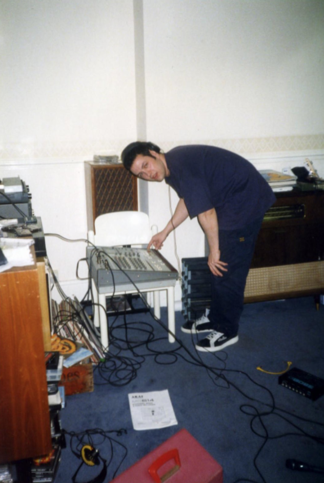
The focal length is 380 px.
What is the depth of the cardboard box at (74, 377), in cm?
198.1
